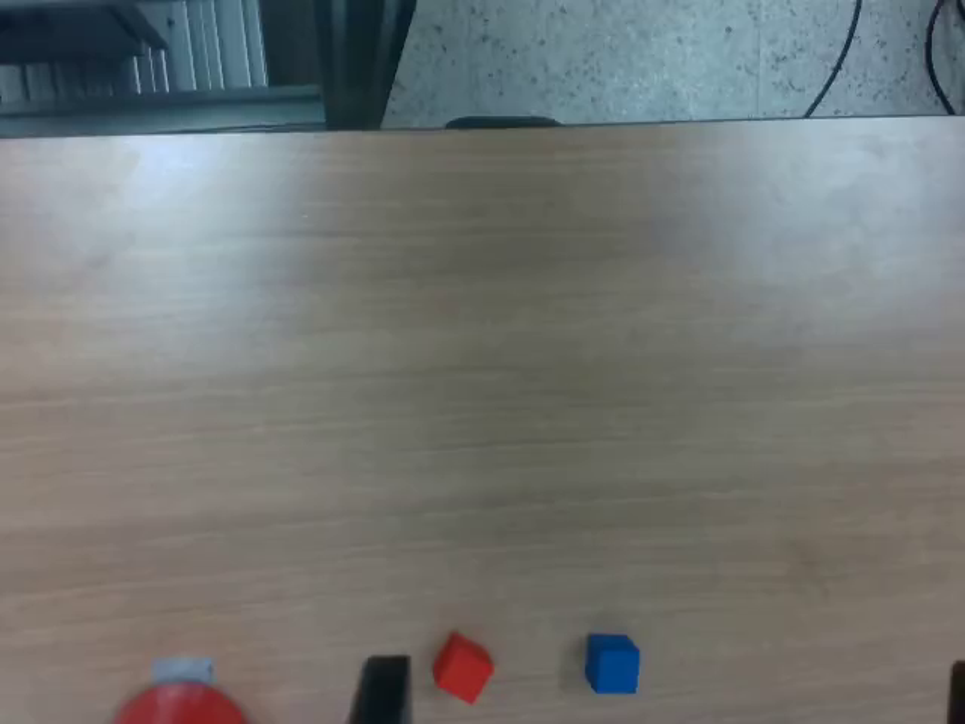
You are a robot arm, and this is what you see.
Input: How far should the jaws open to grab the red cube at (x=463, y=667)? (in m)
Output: Roughly 0.031 m
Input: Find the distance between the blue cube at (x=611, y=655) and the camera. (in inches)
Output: Roughly 21.3 in
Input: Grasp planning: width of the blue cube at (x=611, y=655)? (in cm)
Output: Roughly 3.1 cm
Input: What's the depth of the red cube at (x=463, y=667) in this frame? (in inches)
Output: Roughly 20.7 in
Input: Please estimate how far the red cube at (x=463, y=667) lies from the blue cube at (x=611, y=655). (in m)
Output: Roughly 0.088 m
